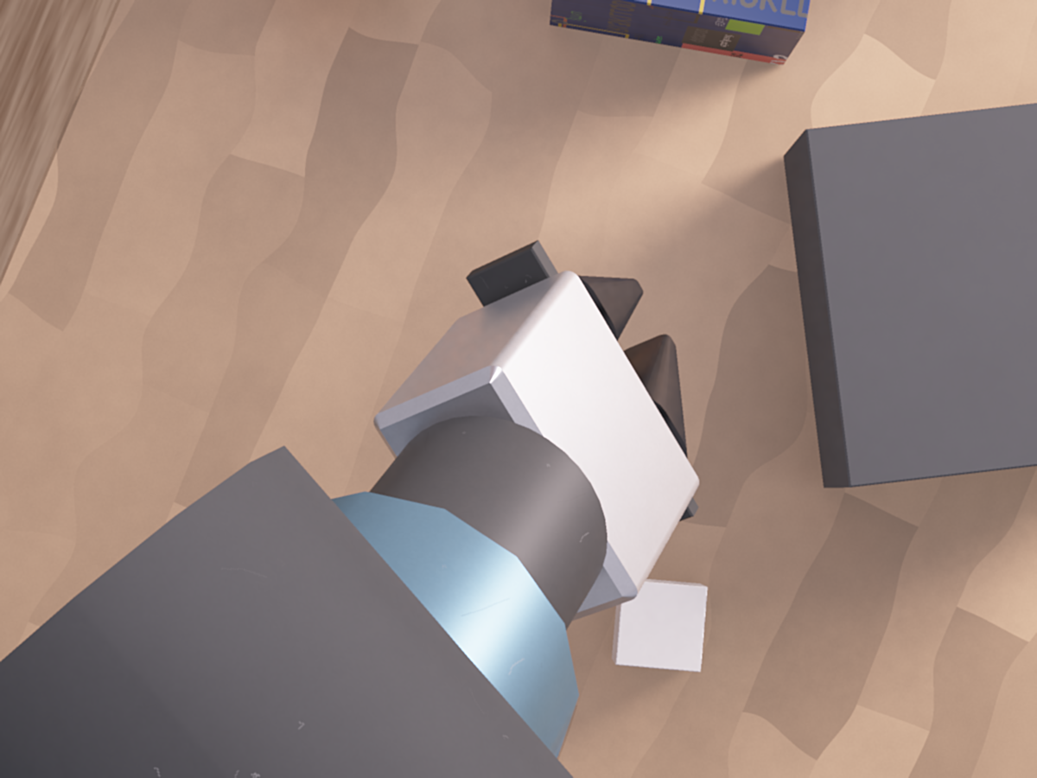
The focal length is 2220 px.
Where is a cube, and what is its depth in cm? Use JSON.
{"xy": [661, 627], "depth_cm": 95.1}
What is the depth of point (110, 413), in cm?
99.0
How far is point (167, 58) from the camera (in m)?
0.998
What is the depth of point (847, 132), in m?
0.922
